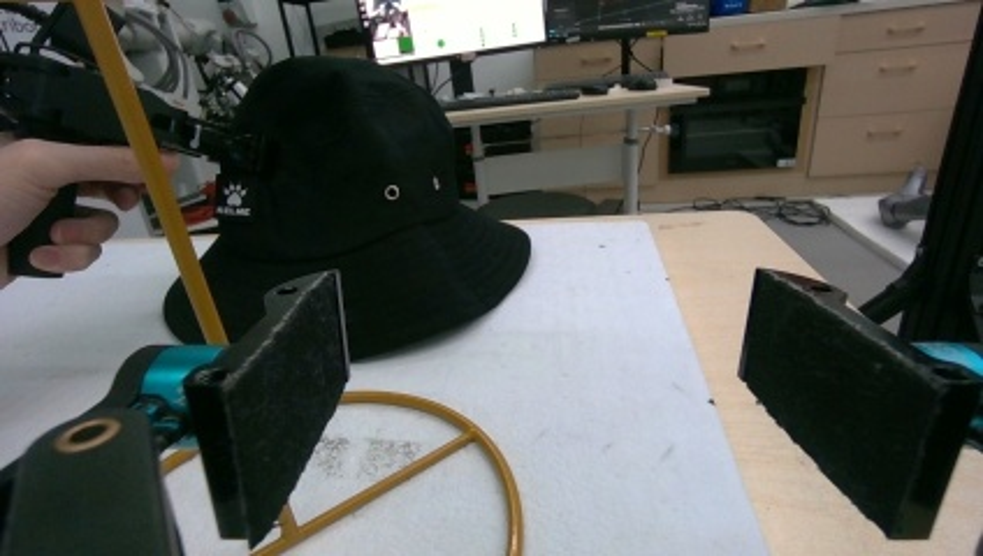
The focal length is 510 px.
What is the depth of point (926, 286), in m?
1.010
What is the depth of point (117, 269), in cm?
46.8
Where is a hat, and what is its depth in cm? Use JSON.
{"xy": [348, 184], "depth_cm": 31.4}
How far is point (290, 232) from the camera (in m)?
0.318
